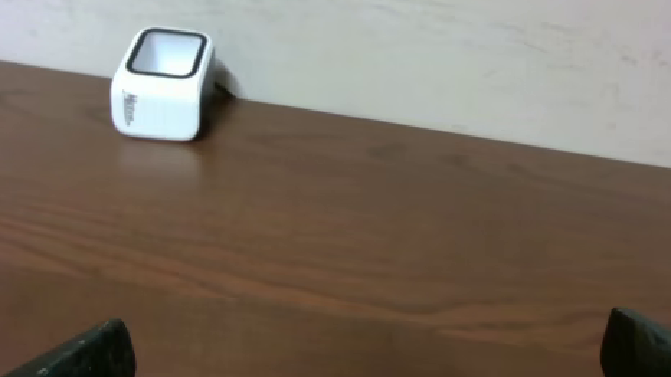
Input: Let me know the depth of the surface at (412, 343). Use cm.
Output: 30.7
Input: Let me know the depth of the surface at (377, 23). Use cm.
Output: 55.1
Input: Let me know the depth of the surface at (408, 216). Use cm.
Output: 43.1
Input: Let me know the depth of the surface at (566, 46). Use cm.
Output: 53.7
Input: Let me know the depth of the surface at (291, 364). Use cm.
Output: 28.2
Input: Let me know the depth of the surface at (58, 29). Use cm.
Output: 60.4
